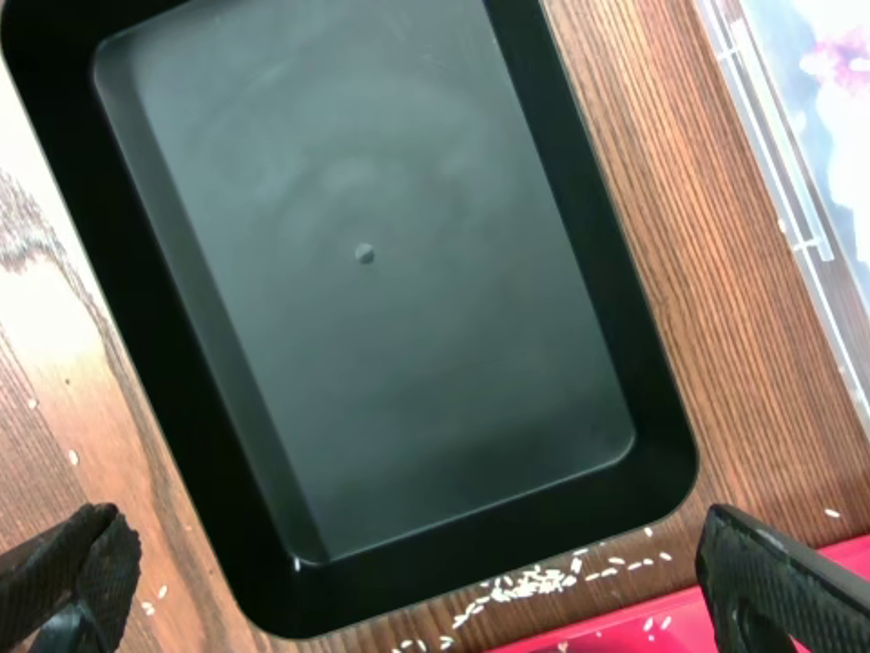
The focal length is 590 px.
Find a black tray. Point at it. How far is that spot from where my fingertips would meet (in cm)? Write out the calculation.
Where the fingertips would meet: at (411, 536), depth ≈ 9.5 cm
Black tray: at (321, 160), depth ≈ 25.1 cm
Forward = object depth − fingertip depth = 25.1 − 9.5 = 15.6 cm
Right of the fingertips ≈ -4.0 cm
Down from the fingertips ≈ -10.5 cm
Straight-line distance = √(forward² + right² + down²) = √(15.6² + (-4.0)² + (-10.5)²) = 19.2 cm
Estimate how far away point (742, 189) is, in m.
0.247
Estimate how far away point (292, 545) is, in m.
0.269
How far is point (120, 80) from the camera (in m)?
0.250
